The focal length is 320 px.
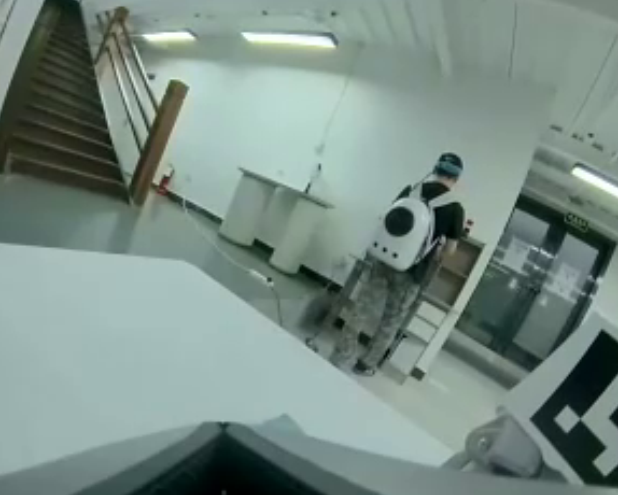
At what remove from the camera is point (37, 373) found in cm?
19.3

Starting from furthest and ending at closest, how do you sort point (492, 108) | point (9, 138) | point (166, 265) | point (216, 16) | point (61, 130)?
point (216, 16), point (492, 108), point (61, 130), point (9, 138), point (166, 265)

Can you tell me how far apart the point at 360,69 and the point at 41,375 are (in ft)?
12.653

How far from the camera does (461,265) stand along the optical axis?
275.1cm

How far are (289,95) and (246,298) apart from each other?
2.776m

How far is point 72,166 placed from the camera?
2.433 meters

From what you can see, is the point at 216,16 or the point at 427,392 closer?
the point at 427,392

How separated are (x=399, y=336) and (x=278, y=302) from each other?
1.107m

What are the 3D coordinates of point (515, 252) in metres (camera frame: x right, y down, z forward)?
(3.245, 0.060, 4.976)

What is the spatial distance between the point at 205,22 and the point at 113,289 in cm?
479.5

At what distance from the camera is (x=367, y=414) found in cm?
43.3

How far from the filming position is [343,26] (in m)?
3.206

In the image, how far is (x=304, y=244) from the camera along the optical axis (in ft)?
10.021

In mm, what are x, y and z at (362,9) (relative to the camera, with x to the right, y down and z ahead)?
(613, -2233, 2804)

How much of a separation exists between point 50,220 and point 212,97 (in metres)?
3.293

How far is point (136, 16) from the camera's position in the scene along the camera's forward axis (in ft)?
12.922

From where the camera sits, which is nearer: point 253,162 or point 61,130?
point 61,130

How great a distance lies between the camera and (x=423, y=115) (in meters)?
3.116

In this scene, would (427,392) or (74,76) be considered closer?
(427,392)

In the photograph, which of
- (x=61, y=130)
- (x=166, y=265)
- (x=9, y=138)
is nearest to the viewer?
(x=166, y=265)

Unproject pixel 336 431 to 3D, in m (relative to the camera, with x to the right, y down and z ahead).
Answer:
(0.041, 0.215, 0.360)

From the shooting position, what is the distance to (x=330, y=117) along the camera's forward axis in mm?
3476

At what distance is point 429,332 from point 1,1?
5.035 metres
